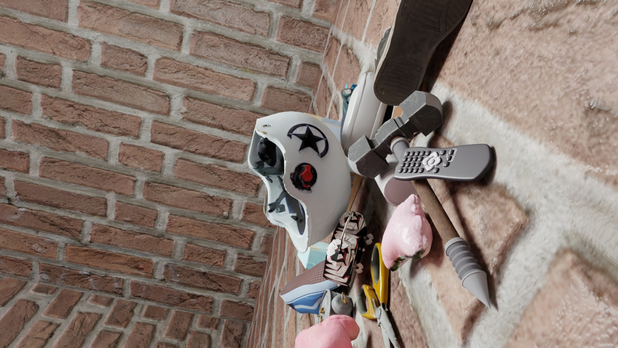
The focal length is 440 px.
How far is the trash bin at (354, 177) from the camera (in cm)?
110.1
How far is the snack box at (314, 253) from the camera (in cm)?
108.5
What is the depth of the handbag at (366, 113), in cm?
93.3
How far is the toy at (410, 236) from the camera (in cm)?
57.7
